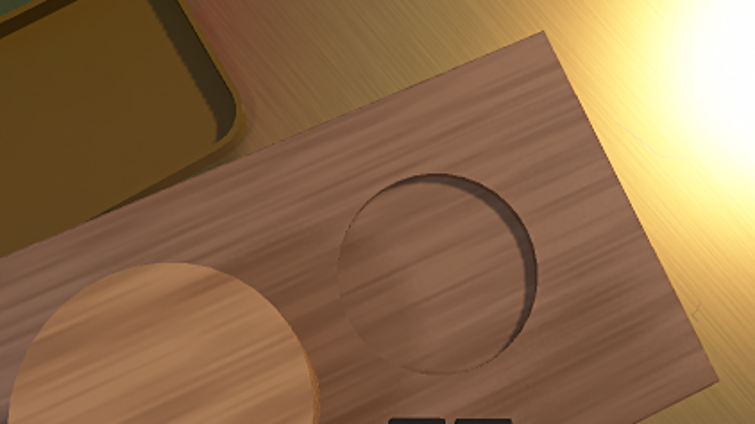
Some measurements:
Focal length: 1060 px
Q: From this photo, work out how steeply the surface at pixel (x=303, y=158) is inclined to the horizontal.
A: 0 degrees
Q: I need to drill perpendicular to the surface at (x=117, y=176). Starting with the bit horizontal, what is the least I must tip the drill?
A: 90 degrees
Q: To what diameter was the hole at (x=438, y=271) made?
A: 0.041 meters
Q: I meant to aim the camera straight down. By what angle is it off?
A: 10 degrees
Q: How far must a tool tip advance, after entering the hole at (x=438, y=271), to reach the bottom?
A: 0.003 meters
